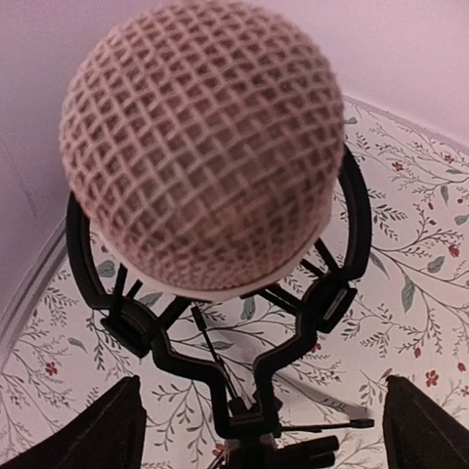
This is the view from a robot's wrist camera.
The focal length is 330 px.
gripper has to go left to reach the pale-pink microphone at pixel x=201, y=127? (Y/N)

Y

